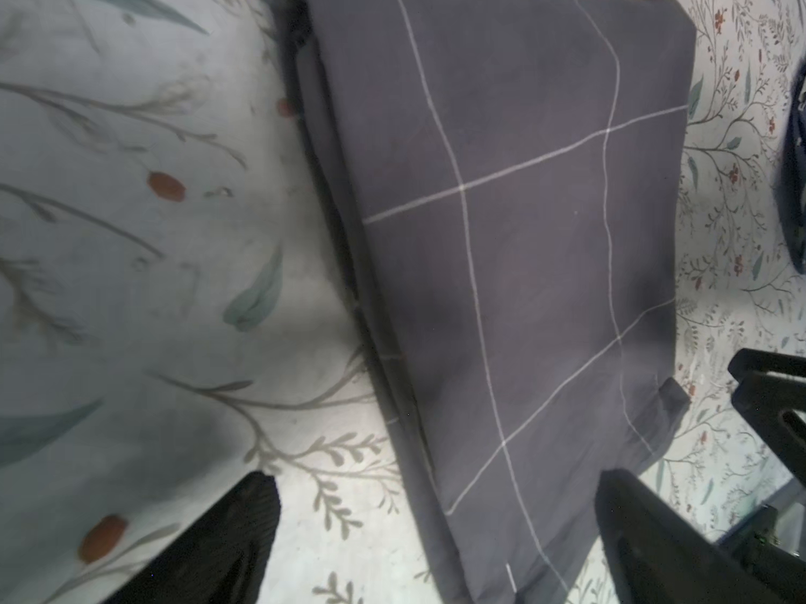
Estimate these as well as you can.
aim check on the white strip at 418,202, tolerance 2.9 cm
no
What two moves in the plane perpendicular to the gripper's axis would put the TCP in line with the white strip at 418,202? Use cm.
Shift 0.4 cm to the left and 6.1 cm up.
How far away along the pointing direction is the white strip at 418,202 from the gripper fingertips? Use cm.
Looks like 4.0 cm.
